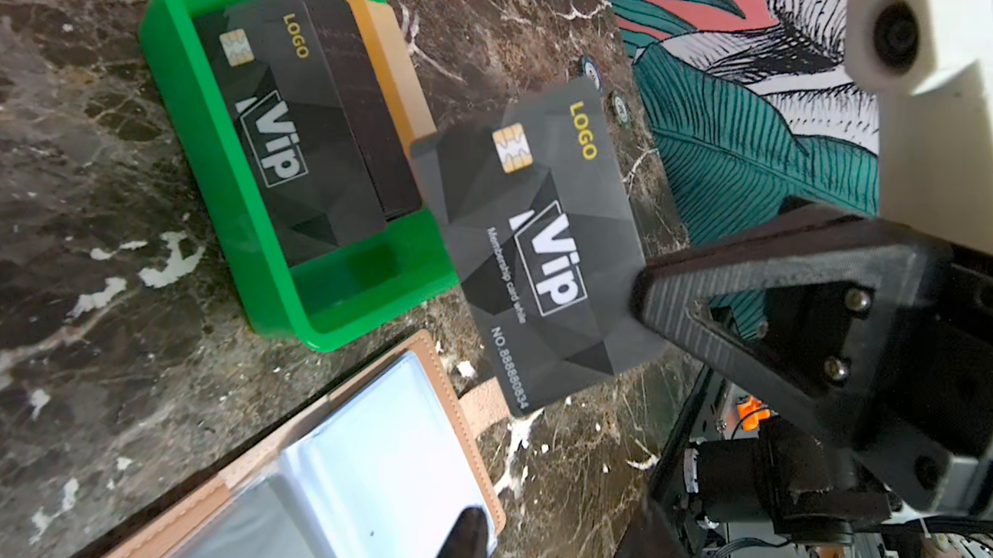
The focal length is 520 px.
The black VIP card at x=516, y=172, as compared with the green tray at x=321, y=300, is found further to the right in the image.
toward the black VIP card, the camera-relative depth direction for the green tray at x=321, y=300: closer
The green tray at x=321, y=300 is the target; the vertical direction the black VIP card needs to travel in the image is down.
